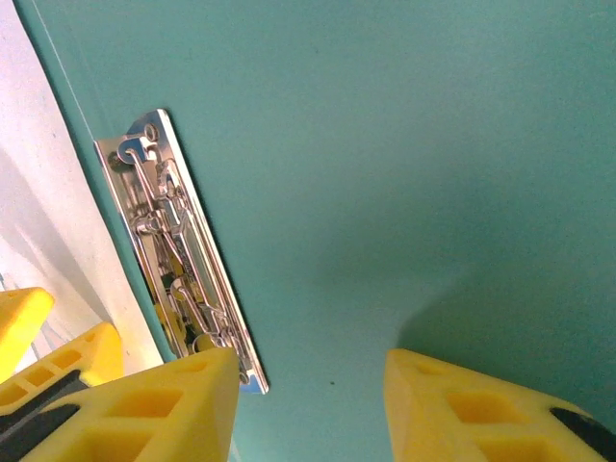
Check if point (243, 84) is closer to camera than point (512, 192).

no

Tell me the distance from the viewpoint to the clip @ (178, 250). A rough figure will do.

~5 inches

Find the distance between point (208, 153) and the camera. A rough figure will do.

~4 inches

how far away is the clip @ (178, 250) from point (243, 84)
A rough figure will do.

~2 inches

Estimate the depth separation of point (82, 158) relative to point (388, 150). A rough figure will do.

~3 inches

